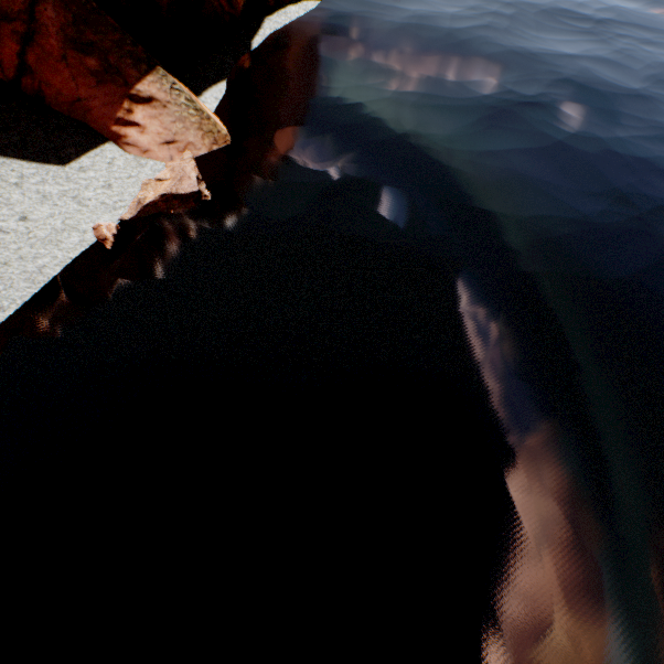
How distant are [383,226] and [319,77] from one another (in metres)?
10.2

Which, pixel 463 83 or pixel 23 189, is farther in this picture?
pixel 463 83

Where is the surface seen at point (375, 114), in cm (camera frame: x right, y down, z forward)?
(183, -924, 1498)

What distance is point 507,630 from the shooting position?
5975mm

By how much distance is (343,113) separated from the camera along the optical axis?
1477 centimetres

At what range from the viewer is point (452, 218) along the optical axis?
1172 cm

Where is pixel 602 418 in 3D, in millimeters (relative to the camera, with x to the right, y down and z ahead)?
(6243, 1991, 8294)

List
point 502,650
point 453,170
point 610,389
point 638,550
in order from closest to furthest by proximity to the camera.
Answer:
point 502,650, point 638,550, point 610,389, point 453,170

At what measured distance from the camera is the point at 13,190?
934 centimetres

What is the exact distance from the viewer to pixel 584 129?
15985mm

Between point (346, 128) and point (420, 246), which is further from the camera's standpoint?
point (346, 128)

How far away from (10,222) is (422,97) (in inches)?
650

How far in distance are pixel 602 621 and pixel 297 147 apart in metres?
14.9

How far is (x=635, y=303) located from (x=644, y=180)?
720cm

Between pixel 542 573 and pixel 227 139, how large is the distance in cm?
1506

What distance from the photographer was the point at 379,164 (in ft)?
42.5

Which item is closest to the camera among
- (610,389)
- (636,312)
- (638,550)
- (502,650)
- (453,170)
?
(502,650)

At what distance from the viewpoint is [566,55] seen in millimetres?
20768

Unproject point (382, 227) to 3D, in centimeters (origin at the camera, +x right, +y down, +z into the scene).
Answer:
(157, -329, 1114)

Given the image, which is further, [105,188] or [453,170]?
[453,170]

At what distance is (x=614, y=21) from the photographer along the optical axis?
25330mm

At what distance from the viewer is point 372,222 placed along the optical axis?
11.2 meters

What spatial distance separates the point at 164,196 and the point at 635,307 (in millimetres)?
14088
